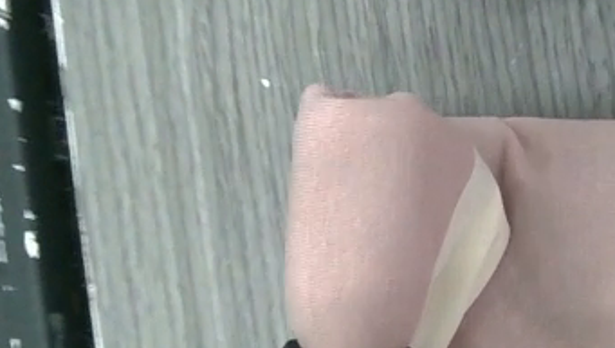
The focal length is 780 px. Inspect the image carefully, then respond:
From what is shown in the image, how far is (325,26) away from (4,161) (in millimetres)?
80

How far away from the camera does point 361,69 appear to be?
0.169 metres

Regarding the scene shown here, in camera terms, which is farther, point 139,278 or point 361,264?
point 139,278

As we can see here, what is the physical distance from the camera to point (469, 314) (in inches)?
6.01

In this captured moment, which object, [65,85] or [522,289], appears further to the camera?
[65,85]

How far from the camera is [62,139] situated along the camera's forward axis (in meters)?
0.185

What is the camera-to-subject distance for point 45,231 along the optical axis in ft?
0.600

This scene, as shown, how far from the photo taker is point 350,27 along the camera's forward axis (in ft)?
0.560

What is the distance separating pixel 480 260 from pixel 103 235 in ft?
0.279

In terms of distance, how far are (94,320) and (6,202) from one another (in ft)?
0.112

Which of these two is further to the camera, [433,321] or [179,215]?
[179,215]

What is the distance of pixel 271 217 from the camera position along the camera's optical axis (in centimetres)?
17.1

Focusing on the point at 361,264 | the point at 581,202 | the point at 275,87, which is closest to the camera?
the point at 361,264

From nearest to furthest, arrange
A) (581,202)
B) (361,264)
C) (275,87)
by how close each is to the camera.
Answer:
(361,264), (581,202), (275,87)

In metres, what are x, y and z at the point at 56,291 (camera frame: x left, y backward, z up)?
(0.057, -0.181, -0.027)

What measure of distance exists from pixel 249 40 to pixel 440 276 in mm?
70

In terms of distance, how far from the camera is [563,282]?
5.94 inches

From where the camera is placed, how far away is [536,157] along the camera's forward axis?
0.154 m

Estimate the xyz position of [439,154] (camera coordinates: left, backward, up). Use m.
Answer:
(-0.022, -0.132, 0.003)

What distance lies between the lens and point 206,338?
0.561 feet

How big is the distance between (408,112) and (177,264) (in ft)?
0.234

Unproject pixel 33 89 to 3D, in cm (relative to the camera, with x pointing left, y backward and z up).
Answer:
(6.2, -18.6, 1.9)

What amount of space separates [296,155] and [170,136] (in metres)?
0.054
